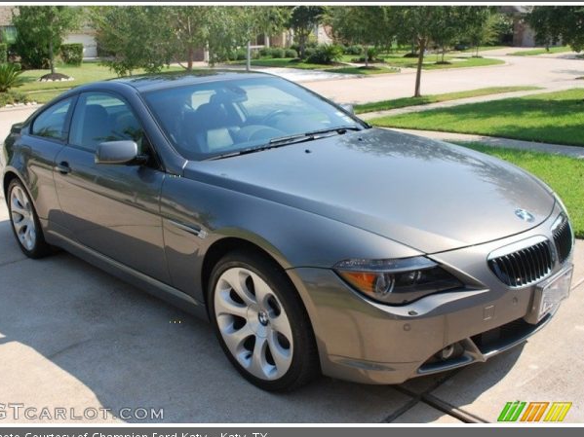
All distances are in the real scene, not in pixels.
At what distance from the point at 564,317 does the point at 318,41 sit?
158 ft

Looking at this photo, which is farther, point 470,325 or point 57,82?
point 57,82

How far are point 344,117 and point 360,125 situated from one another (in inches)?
5.6

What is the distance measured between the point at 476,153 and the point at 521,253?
1316 mm

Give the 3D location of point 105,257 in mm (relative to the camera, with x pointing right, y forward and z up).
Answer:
(-1295, 4354, -271)

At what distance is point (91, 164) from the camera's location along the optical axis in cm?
430

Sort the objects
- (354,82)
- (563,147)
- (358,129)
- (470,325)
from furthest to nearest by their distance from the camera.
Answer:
(354,82), (563,147), (358,129), (470,325)

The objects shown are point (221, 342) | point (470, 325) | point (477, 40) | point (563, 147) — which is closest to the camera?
point (470, 325)

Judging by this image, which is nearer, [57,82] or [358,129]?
[358,129]

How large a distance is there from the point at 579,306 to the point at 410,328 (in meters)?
1.88

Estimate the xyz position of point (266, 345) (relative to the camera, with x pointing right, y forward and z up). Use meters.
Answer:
(-0.13, 3.20, -0.65)

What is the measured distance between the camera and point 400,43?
17.5 metres

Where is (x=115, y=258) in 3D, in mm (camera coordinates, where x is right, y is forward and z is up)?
(-1194, 4234, -270)

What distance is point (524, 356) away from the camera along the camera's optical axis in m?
3.44

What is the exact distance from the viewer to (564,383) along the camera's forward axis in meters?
3.18

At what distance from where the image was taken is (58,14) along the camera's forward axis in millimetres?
26310

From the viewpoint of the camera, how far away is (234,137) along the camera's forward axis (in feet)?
13.0

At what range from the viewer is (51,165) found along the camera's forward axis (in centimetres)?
474

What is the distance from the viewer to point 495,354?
2948 millimetres

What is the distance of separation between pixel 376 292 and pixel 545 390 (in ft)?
3.67

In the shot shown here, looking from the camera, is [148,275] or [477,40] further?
[477,40]

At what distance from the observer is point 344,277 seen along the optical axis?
108 inches

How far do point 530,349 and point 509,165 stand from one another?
1.13m
